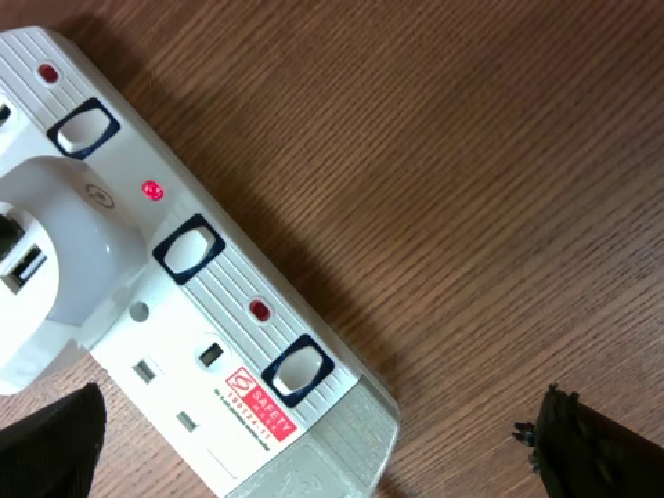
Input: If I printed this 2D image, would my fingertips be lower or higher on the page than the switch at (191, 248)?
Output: lower
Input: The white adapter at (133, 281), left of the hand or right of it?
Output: left
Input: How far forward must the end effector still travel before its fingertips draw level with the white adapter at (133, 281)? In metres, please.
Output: 0.049 m
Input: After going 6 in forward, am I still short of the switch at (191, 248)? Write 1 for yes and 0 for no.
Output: 0
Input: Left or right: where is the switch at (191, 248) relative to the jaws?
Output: left
